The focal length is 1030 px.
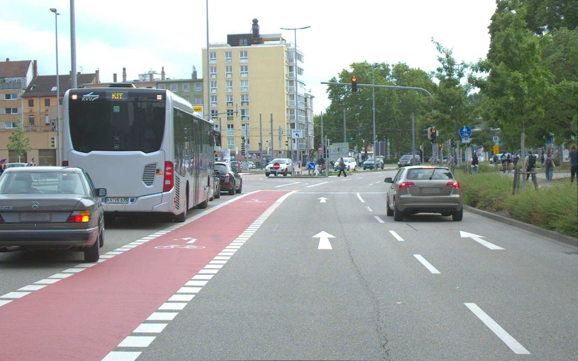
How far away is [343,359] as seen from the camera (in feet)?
26.1

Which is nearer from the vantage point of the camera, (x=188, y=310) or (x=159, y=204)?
(x=188, y=310)

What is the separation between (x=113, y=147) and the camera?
75.8 ft

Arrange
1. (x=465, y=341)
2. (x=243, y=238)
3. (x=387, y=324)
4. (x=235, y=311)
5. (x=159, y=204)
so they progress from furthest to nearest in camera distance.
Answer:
(x=159, y=204) → (x=243, y=238) → (x=235, y=311) → (x=387, y=324) → (x=465, y=341)

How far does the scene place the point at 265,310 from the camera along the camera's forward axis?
419 inches

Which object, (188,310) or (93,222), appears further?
(93,222)

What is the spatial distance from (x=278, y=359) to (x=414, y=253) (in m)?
9.63

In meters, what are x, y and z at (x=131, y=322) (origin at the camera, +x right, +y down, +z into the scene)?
(-1.46, 1.36, 9.64)

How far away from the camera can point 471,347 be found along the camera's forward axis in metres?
8.58

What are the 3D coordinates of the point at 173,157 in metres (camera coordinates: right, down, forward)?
(-2.53, -0.43, 23.04)

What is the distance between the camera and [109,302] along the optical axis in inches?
439

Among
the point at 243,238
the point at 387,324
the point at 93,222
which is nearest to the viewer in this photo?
the point at 387,324

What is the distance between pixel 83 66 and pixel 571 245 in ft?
62.2

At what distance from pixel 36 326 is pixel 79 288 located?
271 cm

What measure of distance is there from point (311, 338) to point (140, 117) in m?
14.8

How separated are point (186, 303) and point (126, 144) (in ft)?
40.8

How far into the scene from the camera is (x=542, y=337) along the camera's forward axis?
29.6 feet

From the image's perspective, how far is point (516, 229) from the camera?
2345 cm

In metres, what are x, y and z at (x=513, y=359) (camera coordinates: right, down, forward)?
(1.75, 1.40, 7.98)

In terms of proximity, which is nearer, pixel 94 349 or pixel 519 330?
pixel 94 349

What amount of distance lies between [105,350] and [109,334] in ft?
2.23

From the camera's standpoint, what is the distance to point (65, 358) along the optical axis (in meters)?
7.98

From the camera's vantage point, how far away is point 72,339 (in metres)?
8.81
